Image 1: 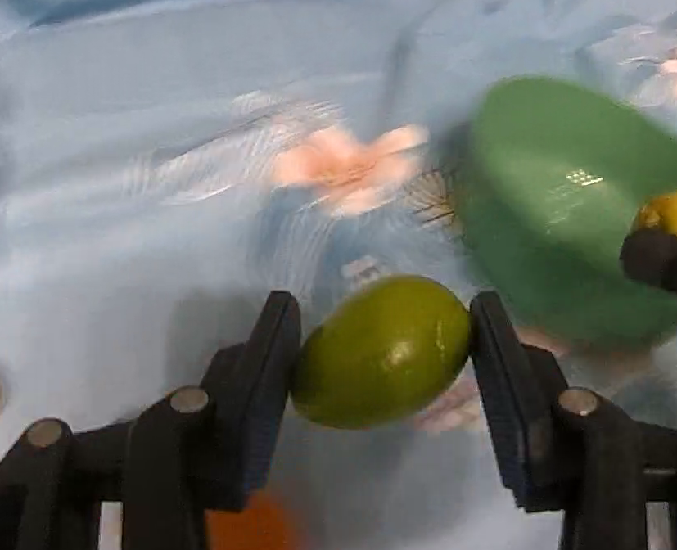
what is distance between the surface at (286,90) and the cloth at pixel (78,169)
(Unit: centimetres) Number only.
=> 17.8
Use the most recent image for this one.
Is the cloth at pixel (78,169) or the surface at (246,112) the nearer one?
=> cloth at pixel (78,169)
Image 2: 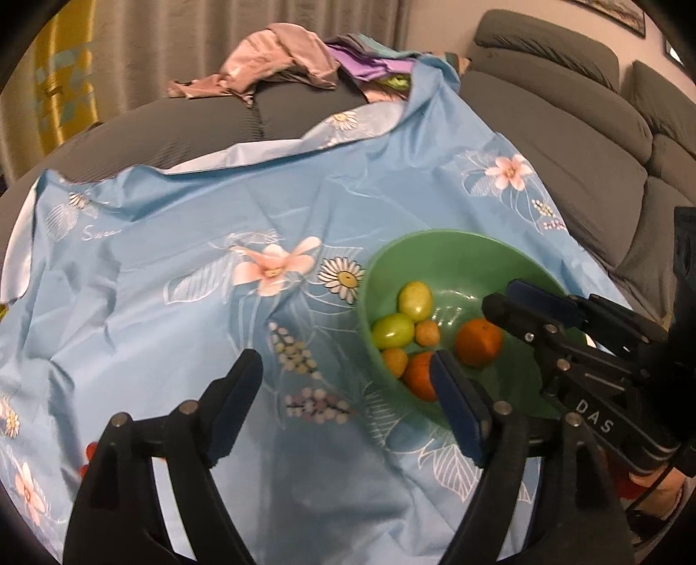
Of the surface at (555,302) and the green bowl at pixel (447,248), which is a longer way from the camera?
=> green bowl at pixel (447,248)
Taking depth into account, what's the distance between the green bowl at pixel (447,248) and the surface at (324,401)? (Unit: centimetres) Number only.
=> 18.9
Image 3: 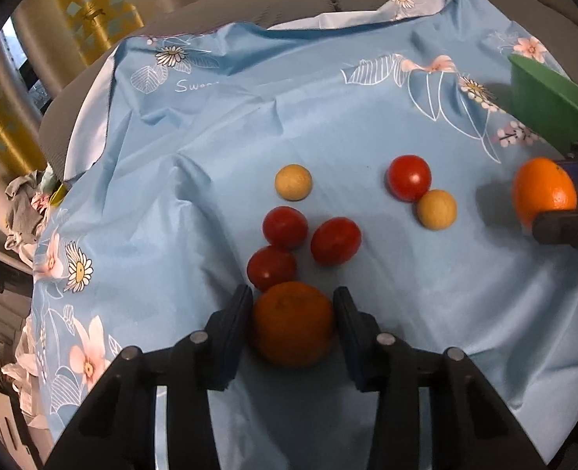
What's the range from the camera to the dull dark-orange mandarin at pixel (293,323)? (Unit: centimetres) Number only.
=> 9.4
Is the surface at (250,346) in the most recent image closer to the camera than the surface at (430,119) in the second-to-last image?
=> yep
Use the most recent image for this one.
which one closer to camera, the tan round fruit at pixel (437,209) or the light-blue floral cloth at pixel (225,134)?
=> tan round fruit
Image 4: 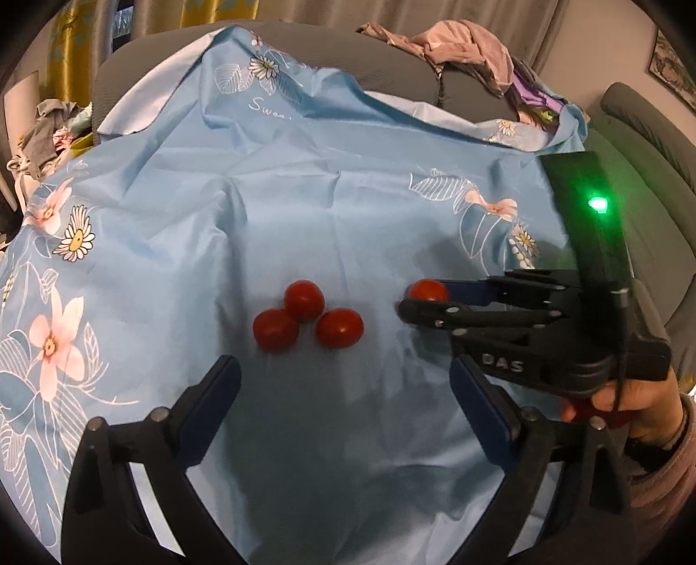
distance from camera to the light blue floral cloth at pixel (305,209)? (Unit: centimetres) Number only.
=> 24.0
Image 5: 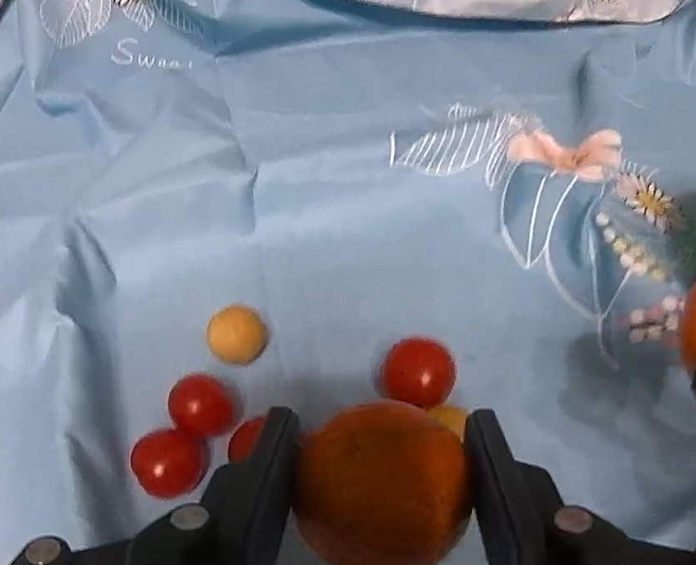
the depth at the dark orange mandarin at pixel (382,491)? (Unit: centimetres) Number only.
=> 9.2
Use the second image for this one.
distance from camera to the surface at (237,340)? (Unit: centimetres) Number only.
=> 23.3
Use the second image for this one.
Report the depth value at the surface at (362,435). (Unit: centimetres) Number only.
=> 15.9
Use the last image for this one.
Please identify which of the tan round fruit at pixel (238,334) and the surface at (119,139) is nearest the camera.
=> tan round fruit at pixel (238,334)
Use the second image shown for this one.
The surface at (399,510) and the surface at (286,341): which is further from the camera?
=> surface at (286,341)
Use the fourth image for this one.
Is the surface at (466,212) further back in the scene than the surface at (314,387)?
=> yep
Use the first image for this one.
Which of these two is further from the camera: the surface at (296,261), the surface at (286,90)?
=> surface at (286,90)
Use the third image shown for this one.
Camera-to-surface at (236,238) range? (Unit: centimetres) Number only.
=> 16.5
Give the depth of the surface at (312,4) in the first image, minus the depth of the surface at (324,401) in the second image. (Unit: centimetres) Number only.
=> 30.0
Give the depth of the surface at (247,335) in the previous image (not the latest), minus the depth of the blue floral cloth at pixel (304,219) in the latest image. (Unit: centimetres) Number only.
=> -12.8
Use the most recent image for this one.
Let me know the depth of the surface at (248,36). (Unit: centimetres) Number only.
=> 46.7
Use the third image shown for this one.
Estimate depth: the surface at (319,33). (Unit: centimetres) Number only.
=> 38.0
